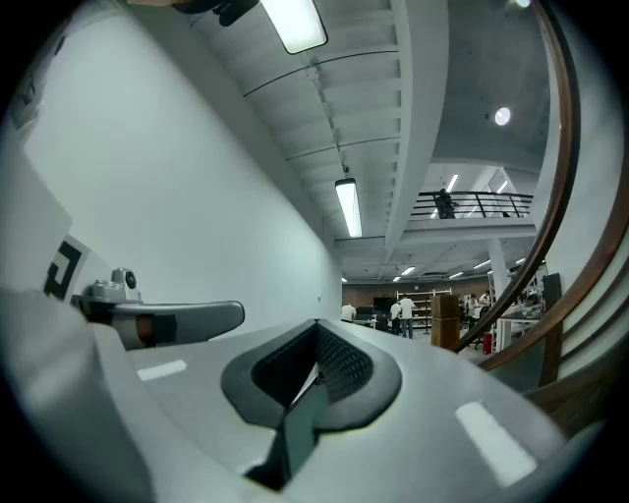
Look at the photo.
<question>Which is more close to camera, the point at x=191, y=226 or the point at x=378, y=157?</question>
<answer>point at x=191, y=226</answer>
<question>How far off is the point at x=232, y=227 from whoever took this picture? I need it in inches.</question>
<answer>31.3</answer>
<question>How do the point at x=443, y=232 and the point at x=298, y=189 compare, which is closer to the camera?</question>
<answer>point at x=298, y=189</answer>
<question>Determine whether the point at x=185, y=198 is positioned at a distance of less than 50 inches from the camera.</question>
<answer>yes</answer>
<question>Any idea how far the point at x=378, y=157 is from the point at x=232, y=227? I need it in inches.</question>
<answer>55.5</answer>
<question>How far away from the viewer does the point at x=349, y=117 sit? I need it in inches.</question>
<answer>36.4</answer>
